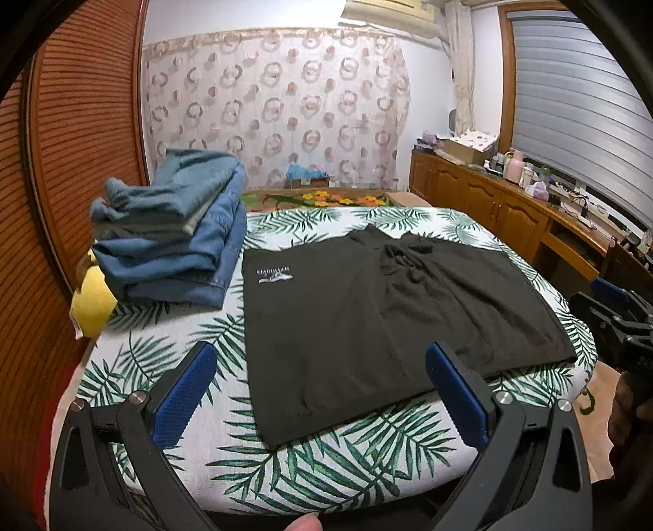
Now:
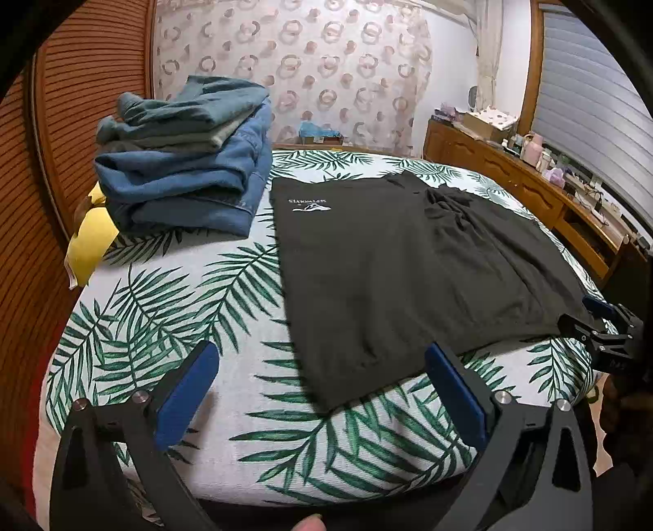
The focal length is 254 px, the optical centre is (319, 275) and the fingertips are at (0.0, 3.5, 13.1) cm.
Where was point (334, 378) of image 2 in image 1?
[277, 426]
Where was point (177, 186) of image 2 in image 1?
[160, 271]
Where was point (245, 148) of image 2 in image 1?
[214, 231]
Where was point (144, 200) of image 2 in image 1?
[135, 282]
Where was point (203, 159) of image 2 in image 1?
[180, 245]
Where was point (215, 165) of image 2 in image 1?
[189, 250]
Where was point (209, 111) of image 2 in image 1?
[179, 205]
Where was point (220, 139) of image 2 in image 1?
[191, 227]
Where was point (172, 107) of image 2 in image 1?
[150, 195]
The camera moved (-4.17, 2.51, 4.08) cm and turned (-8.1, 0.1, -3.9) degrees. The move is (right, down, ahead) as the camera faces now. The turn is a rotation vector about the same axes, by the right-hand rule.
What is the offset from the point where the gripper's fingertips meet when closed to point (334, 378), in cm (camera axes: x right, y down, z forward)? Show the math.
Same point in image 1: (277, 426)
Lens distortion: too large to triangulate
Depth by eye ≈ 12.3 cm
Right of the camera ≈ 0.8 cm
Down from the camera ≈ 5.3 cm
Offset = (right, down, depth) - fingertips = (0.8, 5.3, 12.3) - (0.0, 3.5, 13.1) = (0.8, 1.8, -0.8) cm
Is that point where the fingertips would close? maybe
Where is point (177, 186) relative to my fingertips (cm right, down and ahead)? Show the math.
Same point in image 1: (160, 271)
Lens distortion: too large to triangulate
Depth by eye ≈ 16.9 cm
Right of the camera ≈ -11.3 cm
Down from the camera ≈ -7.1 cm
Offset = (right, down, depth) - fingertips = (-11.3, -7.1, 16.9) - (0.0, 3.5, 13.1) = (-11.3, -10.6, 3.8) cm
Is that point where the fingertips would close? no
